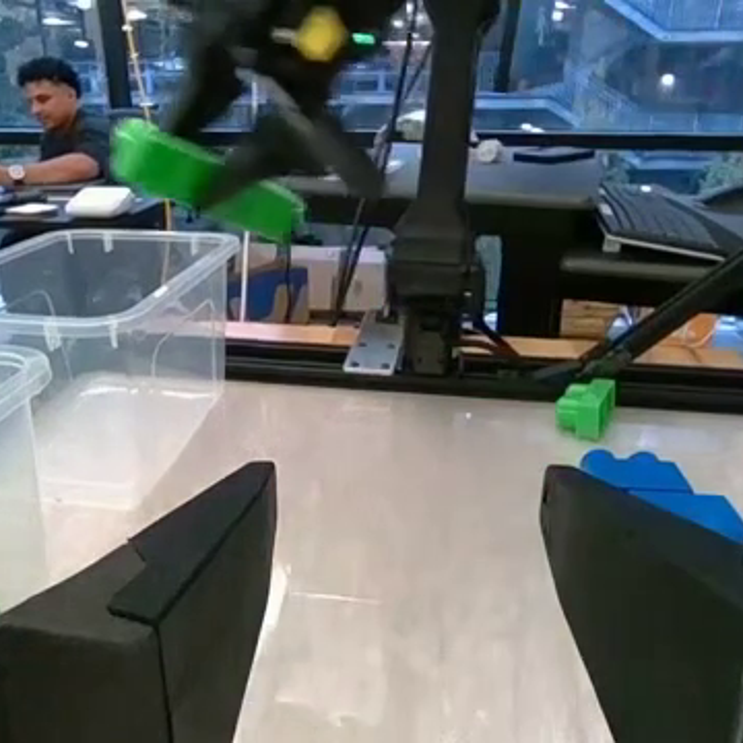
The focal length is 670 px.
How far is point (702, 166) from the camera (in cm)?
293.6
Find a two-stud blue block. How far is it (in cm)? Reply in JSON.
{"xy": [647, 475], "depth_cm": 45.8}
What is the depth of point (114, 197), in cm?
194.1
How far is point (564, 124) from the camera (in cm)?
296.3
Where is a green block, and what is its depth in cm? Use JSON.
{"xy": [587, 403], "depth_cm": 56.6}
